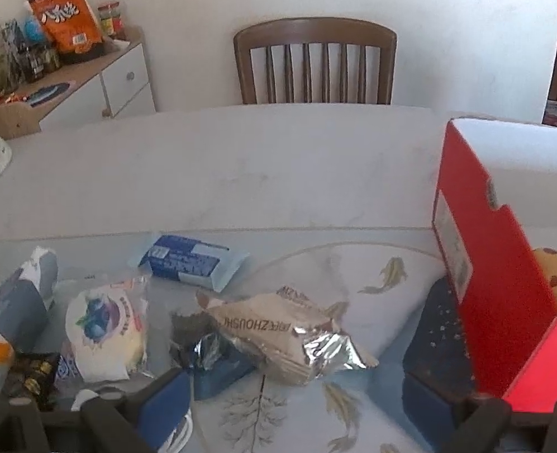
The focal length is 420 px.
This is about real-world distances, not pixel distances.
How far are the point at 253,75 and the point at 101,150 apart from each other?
71.2 cm

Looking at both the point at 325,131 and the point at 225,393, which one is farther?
the point at 325,131

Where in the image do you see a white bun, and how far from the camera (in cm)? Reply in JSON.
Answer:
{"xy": [106, 330], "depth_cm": 25.8}

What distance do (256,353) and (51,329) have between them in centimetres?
19.8

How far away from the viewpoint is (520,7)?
978 millimetres

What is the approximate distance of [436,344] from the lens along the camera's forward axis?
272mm

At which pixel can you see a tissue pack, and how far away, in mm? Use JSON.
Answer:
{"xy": [9, 311], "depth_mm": 249}

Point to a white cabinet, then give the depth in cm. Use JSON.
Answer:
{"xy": [84, 81], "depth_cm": 84.7}

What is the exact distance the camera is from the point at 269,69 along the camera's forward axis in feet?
3.858

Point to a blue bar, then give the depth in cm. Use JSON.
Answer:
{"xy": [190, 258], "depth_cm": 34.3}

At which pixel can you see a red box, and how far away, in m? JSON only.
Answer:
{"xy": [531, 322], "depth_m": 0.178}

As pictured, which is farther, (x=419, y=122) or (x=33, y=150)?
(x=33, y=150)

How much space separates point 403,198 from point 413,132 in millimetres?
163

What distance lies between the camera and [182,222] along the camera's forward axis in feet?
1.338

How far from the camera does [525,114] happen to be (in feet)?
3.919

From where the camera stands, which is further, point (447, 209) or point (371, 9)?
point (371, 9)

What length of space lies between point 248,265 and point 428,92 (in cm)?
109.0

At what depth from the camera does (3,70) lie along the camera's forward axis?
0.825m

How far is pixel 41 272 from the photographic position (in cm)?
27.6

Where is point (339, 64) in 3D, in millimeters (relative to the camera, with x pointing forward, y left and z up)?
(1154, -174, 482)

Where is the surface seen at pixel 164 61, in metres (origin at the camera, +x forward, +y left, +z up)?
(1.210, 0.360, 0.528)

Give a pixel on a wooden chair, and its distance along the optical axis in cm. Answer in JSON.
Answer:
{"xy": [315, 33], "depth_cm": 108.7}

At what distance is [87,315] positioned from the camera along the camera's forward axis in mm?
264
